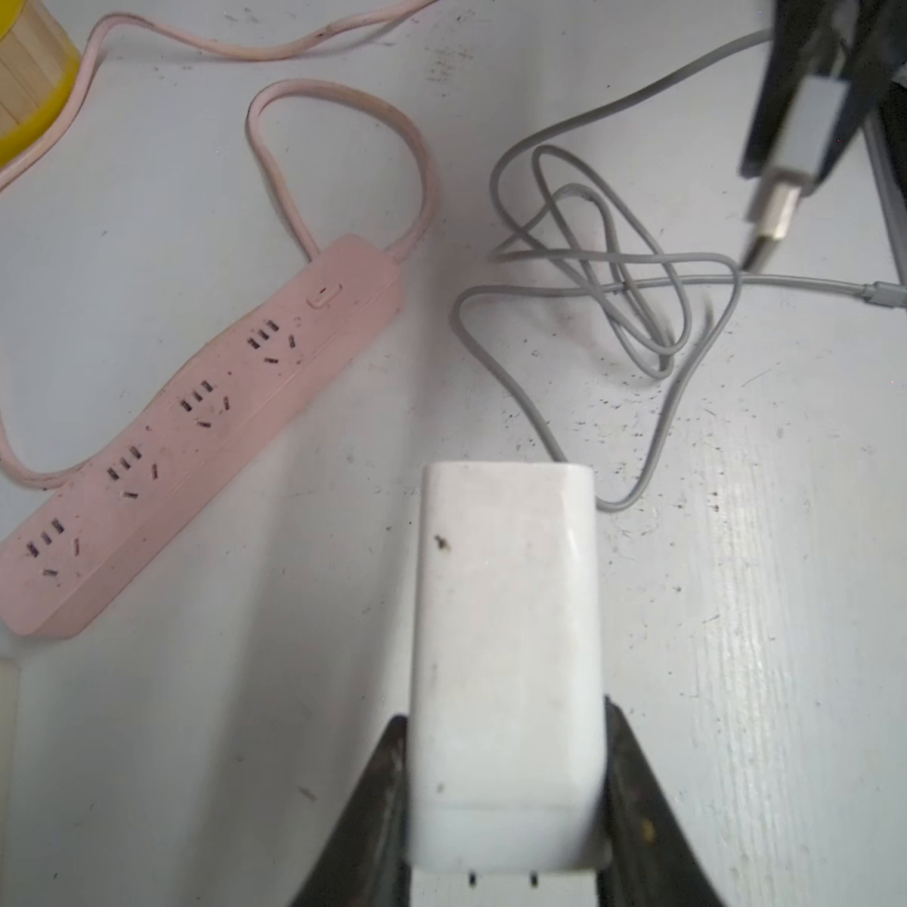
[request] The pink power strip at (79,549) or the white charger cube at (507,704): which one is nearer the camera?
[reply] the white charger cube
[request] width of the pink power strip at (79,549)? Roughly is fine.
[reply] approx. 0.05 m
